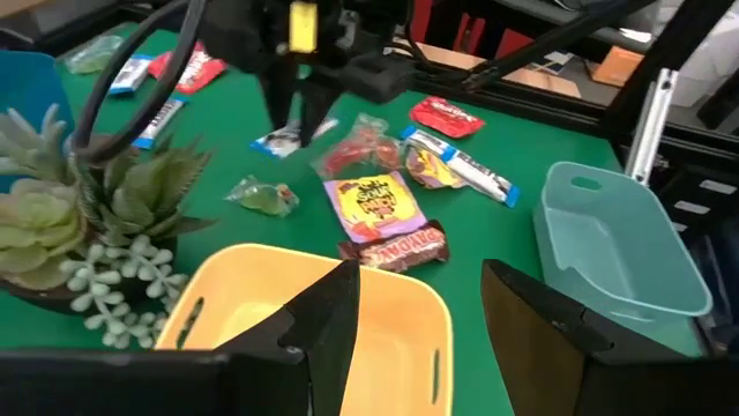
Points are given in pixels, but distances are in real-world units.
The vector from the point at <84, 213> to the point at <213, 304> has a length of 3.5 inches.
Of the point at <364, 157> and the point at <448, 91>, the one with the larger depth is the point at <448, 91>.
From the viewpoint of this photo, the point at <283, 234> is 12.7 inches away.
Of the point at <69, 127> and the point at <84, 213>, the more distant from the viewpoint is the point at <69, 127>.
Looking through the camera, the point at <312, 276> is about 9.8 inches away.
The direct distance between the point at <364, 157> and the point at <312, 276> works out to 7.3 inches.
